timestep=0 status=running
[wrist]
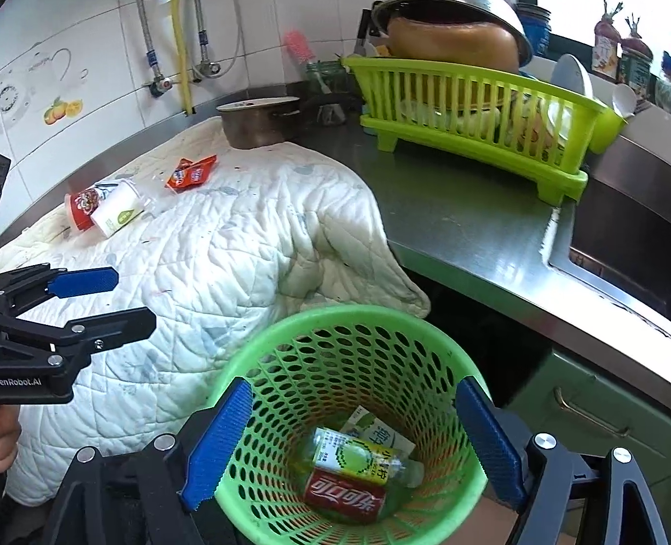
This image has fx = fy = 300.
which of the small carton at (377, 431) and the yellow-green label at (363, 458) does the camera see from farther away small carton
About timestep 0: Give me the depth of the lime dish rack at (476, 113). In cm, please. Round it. 37
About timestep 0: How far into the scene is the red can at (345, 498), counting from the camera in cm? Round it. 32
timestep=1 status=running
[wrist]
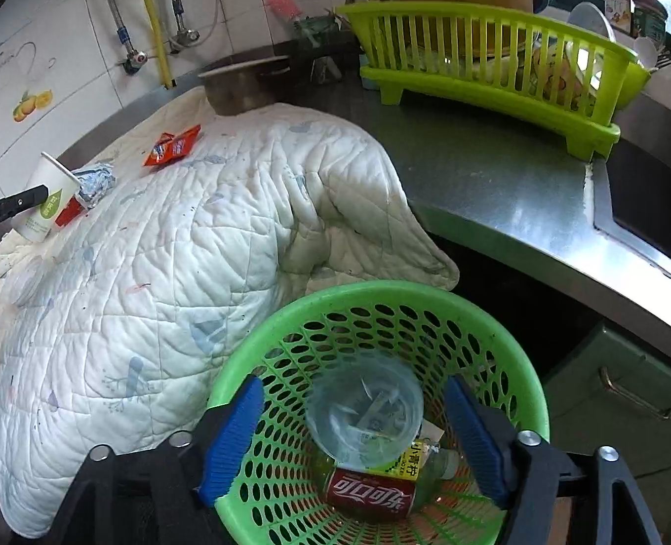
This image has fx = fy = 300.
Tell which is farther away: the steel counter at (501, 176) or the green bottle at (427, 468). green bottle
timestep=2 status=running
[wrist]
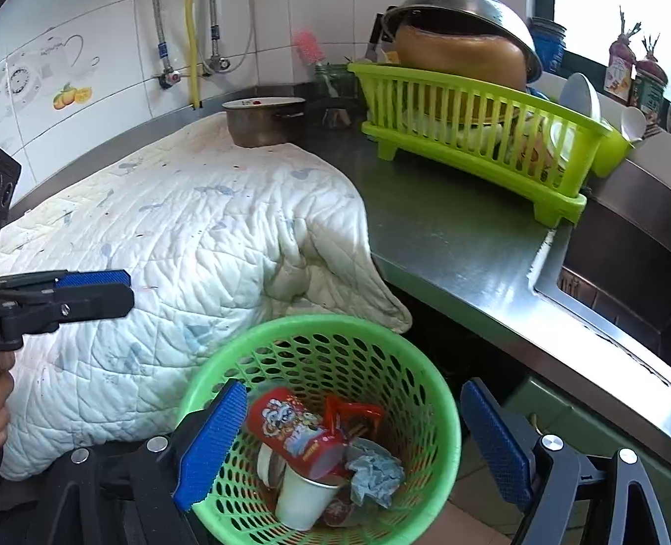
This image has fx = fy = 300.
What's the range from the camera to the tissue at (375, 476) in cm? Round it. 28
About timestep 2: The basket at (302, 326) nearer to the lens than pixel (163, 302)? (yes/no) no
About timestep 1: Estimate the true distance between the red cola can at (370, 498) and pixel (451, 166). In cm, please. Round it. 39
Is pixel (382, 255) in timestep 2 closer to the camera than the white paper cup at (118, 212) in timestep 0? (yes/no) yes
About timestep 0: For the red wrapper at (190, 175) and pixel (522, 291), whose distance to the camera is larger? red wrapper at (190, 175)
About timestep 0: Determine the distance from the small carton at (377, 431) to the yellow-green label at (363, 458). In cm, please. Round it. 8
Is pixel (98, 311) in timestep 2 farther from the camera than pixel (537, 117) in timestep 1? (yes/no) no
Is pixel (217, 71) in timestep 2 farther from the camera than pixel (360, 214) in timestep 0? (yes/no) yes
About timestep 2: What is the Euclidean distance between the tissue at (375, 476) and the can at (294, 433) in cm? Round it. 10
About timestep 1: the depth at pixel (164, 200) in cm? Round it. 32
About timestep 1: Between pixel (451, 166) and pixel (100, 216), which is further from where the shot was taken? pixel (100, 216)
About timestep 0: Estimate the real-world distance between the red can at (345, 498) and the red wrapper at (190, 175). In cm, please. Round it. 56
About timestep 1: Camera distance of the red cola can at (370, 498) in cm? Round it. 29
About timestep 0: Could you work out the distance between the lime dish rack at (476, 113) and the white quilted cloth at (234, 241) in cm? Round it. 38
